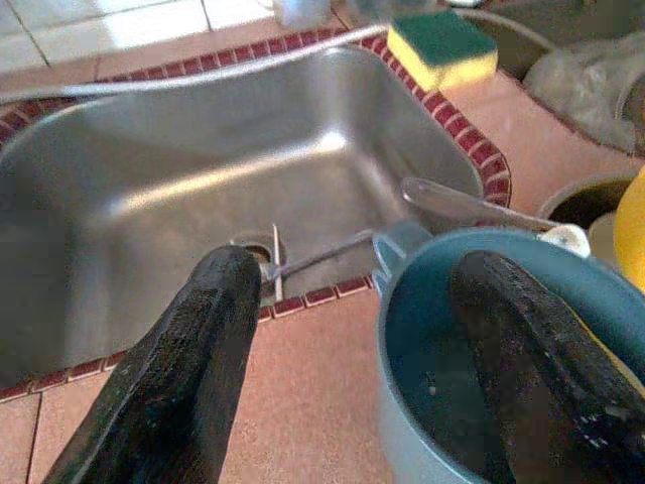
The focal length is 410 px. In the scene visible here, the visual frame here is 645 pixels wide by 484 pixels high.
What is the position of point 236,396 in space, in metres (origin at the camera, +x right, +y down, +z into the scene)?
(-0.018, 0.033, 0.083)

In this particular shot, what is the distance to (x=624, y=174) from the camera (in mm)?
238

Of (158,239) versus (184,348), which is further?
(158,239)

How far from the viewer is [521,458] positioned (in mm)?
72

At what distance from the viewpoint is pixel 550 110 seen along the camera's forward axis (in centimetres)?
33.4

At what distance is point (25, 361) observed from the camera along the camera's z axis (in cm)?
32.9

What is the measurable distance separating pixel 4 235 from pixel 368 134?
0.387 meters

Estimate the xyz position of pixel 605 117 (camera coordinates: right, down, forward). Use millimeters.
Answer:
(342, -147, 492)

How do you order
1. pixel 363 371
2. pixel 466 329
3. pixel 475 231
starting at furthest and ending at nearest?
pixel 363 371
pixel 475 231
pixel 466 329

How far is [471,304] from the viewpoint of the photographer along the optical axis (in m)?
0.093

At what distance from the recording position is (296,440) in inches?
7.55

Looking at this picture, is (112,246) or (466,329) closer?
(466,329)

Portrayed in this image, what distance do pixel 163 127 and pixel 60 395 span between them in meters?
0.332

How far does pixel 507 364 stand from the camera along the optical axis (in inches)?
3.00

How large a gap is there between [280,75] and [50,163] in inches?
10.32

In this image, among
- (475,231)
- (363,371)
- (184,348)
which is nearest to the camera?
(184,348)

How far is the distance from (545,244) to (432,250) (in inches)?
1.43

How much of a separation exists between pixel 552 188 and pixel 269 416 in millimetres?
233

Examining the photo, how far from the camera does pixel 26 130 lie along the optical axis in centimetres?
40.2

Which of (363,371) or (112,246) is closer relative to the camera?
(363,371)

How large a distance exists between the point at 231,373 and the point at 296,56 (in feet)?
1.392

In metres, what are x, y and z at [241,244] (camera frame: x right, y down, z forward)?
(-0.100, 0.008, 0.483)

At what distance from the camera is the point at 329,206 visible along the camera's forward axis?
1.653 ft
